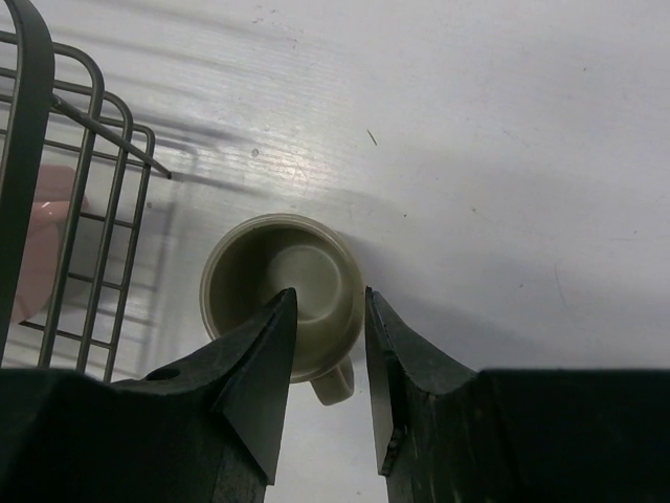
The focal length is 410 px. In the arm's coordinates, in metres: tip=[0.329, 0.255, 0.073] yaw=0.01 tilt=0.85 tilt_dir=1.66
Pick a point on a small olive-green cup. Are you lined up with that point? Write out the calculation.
Small olive-green cup: pixel (270, 254)
Going straight down, the gripper lands at: (341, 287)
Offset right in the picture ≈ -0.033 m
Offset up in the picture ≈ 0.015 m
Picture right, in the arm's axes = (cos(yaw), sin(yaw)) = (cos(0.01), sin(0.01)) = (1.000, 0.010)
Picture up, in the arm's axes = (-sin(yaw), cos(yaw)) = (-0.010, 1.000)
Move = offset right × picture right + offset up × picture up = -0.033 × (1.000, 0.010) + 0.015 × (-0.010, 1.000) = (-0.033, 0.015) m
Target = tip + move = (0.329, 0.255) + (-0.033, 0.015) = (0.296, 0.270) m
Length of the move = √((-0.033)² + 0.015²) = 0.036 m
Lined up (within 0.02 m)? 0.036 ≥ 0.02, so no
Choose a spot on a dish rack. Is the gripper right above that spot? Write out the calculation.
Dish rack: pixel (36, 104)
Going straight down, the gripper lands at: (341, 287)
Offset right in the picture ≈ -0.067 m
Offset up in the picture ≈ 0.057 m
Picture right, in the arm's axes = (cos(yaw), sin(yaw)) = (cos(0.01), sin(0.01)) = (1.000, 0.010)
Picture up, in the arm's axes = (-sin(yaw), cos(yaw)) = (-0.010, 1.000)
Move = offset right × picture right + offset up × picture up = -0.067 × (1.000, 0.010) + 0.057 × (-0.010, 1.000) = (-0.068, 0.056) m
Target = tip + move = (0.329, 0.255) + (-0.068, 0.056) = (0.261, 0.311) m
Length of the move = √((-0.068)² + 0.056²) = 0.088 m
Lined up (within 0.02 m)? 0.088 ≥ 0.02, so no
